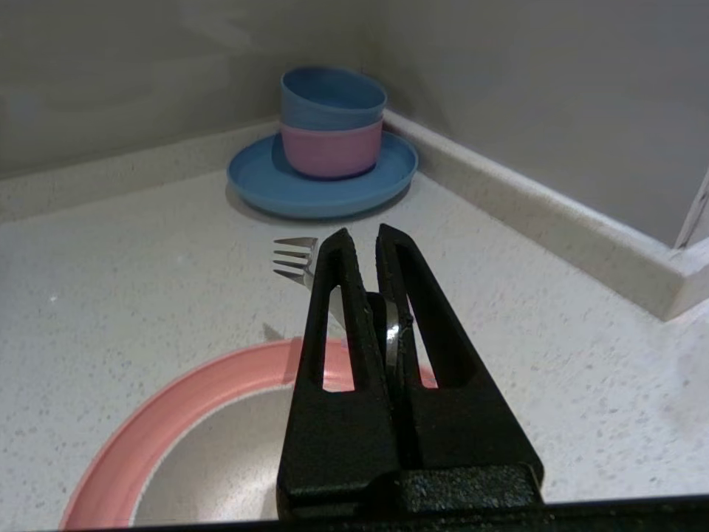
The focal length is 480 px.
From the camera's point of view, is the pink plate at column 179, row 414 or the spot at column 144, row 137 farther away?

spot at column 144, row 137

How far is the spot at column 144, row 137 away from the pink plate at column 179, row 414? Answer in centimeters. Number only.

36.4

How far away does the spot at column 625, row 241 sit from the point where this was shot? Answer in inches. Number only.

12.6

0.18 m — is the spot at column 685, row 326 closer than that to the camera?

No

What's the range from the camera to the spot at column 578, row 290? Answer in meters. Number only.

0.332

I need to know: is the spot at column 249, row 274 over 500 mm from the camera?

No

